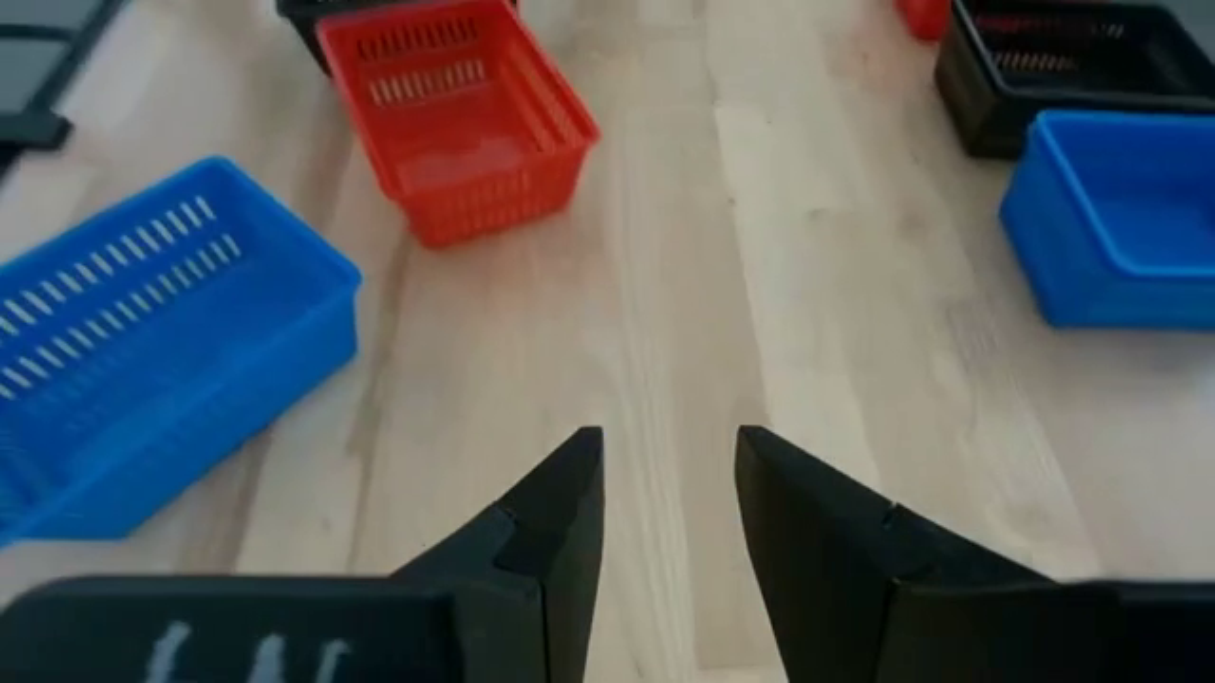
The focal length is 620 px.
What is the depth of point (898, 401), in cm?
30.8
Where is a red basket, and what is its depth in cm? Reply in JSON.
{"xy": [479, 131], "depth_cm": 38.8}
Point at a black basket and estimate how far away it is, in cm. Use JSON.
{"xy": [1035, 55], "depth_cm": 44.4}
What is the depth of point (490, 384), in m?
0.296
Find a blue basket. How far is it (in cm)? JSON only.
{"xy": [179, 310], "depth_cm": 30.4}
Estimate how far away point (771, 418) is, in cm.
29.8
